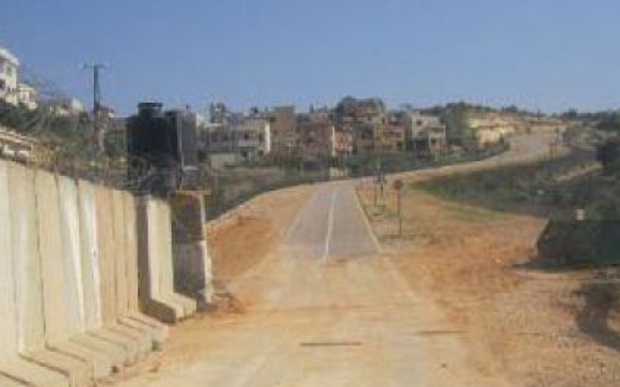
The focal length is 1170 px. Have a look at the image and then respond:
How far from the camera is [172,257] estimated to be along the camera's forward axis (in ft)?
90.7

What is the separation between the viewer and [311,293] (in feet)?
102

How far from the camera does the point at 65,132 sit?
1637 cm

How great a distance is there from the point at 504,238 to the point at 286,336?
26746mm

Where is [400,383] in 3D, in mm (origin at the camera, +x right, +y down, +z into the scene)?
(1085, 2271, 13929)

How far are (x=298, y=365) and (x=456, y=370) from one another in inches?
94.7

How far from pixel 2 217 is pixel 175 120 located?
1661 cm

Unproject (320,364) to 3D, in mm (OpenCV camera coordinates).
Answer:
(141, 2365, 16197)

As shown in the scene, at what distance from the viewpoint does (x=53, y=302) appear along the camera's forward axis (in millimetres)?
14976

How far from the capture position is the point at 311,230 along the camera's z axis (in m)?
59.4

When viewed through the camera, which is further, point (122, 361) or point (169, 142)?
point (169, 142)

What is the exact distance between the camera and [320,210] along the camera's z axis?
74901 mm

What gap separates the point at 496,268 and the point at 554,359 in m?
19.2

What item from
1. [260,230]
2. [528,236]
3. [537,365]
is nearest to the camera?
[537,365]

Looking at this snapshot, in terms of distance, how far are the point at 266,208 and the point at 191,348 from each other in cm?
5914

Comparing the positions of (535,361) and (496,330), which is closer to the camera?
(535,361)

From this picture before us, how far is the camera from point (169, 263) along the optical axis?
26232mm

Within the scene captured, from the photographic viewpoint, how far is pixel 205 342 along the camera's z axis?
66.5 ft

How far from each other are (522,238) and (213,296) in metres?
20.1

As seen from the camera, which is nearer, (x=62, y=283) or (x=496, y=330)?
(x=62, y=283)

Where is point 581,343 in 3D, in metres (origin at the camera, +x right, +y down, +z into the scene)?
(3.86, 2.13, 16.43)

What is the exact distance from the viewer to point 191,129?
31.1 meters

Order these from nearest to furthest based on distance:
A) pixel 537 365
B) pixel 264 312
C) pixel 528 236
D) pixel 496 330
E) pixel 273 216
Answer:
pixel 537 365
pixel 496 330
pixel 264 312
pixel 528 236
pixel 273 216
